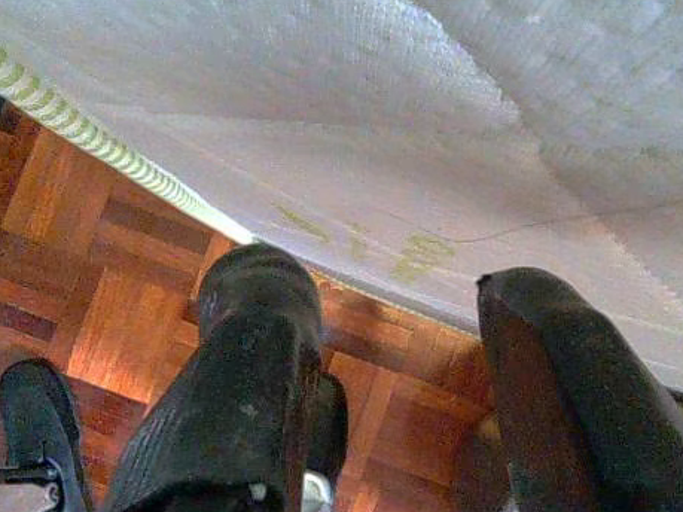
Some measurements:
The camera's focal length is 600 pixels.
| pixel of the mattress | (x=509, y=55) |
| the spot at pixel (x=101, y=204) camera range (mm) | 709 |
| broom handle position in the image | not in this picture |
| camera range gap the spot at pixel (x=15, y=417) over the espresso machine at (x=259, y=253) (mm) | no espresso machine in this image |
